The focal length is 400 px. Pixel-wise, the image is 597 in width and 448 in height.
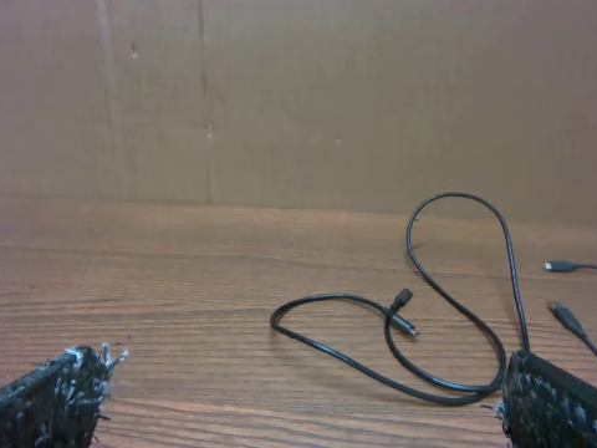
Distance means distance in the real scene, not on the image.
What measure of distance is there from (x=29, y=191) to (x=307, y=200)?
456 millimetres

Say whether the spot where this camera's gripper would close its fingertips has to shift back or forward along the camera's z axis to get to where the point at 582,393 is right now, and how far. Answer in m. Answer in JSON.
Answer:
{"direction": "back", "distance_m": 0.026}

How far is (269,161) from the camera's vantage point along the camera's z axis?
2.018 feet

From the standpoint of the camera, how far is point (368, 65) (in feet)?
1.803

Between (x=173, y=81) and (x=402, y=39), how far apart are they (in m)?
0.324

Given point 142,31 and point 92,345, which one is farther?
point 142,31

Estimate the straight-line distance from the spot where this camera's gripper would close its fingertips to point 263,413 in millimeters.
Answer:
231

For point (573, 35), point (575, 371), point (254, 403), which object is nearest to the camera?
point (254, 403)

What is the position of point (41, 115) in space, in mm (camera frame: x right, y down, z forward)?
(-387, -165, 615)

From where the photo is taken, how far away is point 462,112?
0.565m

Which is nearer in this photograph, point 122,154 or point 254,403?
point 254,403

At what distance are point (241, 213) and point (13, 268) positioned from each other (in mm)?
291

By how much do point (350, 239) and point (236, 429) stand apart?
309 millimetres

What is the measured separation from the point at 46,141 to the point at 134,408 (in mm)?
500

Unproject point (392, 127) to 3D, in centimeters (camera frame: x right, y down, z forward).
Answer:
(13.7, -14.0, 58.0)

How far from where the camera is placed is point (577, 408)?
6.9 cm

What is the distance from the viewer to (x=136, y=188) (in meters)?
0.650

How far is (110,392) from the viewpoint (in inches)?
12.37

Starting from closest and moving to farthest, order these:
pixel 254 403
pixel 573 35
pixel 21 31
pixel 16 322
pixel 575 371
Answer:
pixel 254 403 < pixel 575 371 < pixel 16 322 < pixel 573 35 < pixel 21 31

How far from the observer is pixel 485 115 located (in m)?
0.563

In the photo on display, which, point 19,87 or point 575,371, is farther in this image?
point 19,87

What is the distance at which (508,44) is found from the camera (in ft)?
1.719

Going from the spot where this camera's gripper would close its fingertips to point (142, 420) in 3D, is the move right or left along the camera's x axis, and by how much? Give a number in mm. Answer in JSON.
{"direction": "left", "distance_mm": 115}

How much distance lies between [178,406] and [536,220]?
22.45 inches

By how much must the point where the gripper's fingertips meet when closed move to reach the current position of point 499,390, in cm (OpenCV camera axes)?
(15.9, 9.9, 22.4)

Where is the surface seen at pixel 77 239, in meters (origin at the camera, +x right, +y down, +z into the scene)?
(-0.289, 0.020, 0.536)

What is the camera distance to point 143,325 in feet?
1.268
